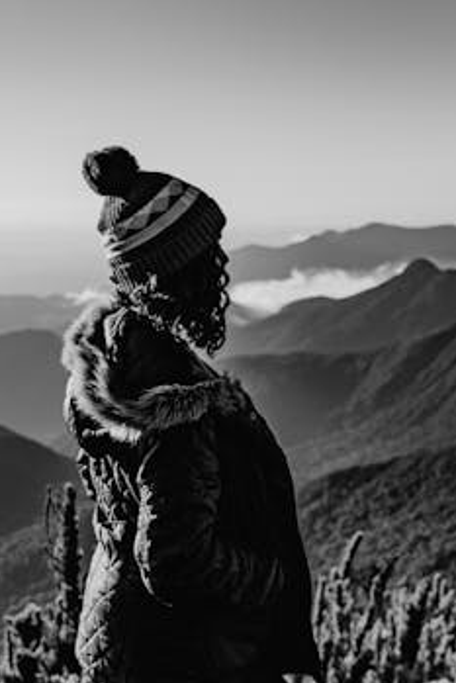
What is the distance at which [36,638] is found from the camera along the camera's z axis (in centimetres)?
459

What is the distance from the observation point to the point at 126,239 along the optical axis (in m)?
1.83

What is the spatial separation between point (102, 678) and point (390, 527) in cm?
5214

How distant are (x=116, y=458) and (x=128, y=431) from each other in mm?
122

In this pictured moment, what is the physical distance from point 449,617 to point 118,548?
4423mm

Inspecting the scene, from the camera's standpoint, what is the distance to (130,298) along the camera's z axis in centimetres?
189

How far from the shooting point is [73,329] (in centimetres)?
196

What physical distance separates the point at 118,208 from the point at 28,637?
338cm

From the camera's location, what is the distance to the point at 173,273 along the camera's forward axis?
6.02 ft

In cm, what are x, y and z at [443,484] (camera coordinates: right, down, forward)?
(1452, 969, 5881)

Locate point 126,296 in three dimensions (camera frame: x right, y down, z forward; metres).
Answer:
(-0.22, -0.09, 1.90)

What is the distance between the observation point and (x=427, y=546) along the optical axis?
45690 mm

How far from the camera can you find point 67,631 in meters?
4.36

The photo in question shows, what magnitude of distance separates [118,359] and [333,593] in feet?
11.7

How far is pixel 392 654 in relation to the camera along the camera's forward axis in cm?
452

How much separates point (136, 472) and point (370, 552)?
48.6 metres

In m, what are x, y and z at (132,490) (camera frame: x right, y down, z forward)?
(-0.20, 0.32, 1.86)

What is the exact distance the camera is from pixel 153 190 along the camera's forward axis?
1853mm
